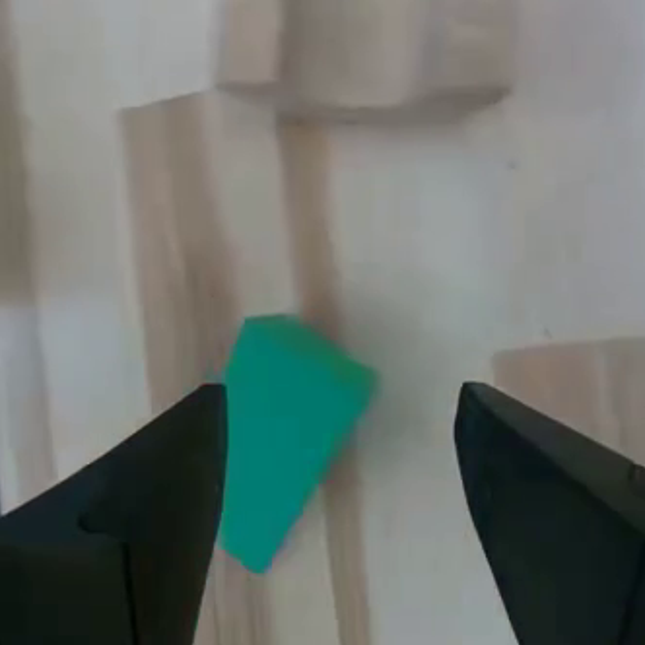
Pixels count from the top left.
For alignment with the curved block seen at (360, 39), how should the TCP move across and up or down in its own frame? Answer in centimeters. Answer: 0.5 cm to the right, 6.1 cm up
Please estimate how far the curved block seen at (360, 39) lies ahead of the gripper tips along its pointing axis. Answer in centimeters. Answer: around 3.8 cm
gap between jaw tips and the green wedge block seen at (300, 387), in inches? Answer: around 0.8 in
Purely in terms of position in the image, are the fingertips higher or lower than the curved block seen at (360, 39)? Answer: lower
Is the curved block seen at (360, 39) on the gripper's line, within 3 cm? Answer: no
